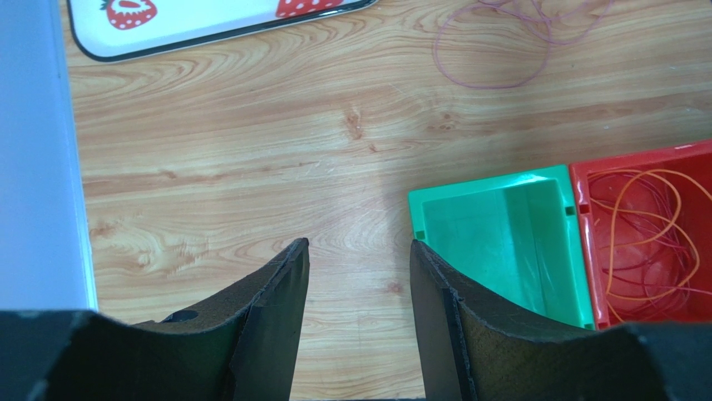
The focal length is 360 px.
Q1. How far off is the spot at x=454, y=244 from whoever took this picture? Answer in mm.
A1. roughly 355 millimetres

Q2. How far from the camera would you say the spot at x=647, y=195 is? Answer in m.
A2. roughly 0.328 metres

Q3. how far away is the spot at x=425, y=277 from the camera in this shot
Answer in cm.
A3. roughly 11.2 centimetres

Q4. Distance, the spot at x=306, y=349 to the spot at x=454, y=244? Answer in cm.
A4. roughly 19.1 centimetres

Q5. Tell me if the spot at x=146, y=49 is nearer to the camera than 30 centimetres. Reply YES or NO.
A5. NO

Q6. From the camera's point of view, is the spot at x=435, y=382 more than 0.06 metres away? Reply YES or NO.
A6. YES

